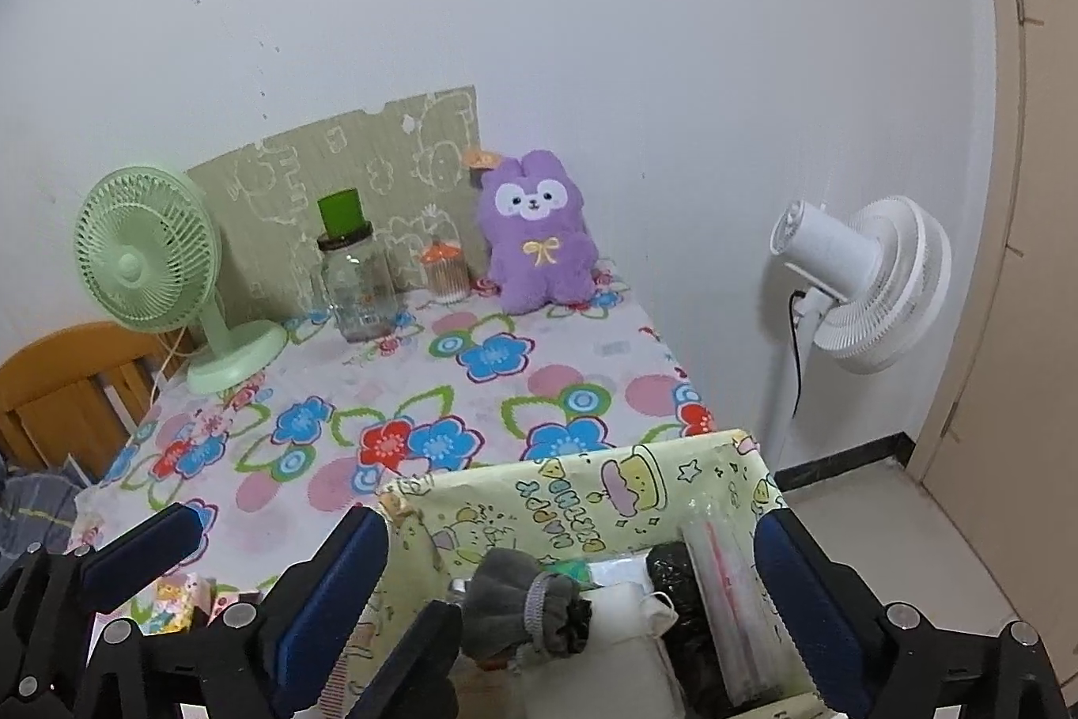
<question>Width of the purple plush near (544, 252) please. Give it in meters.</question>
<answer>0.121 meters</answer>
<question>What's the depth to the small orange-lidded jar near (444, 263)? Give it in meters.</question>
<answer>0.605 meters</answer>
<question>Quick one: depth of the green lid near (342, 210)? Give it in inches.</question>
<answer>19.7 inches</answer>
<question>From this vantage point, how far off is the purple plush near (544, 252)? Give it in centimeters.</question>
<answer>56.7 centimeters</answer>
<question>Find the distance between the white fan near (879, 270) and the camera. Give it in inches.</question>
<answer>22.7 inches</answer>
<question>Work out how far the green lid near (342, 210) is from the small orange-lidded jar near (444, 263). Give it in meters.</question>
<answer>0.153 meters</answer>
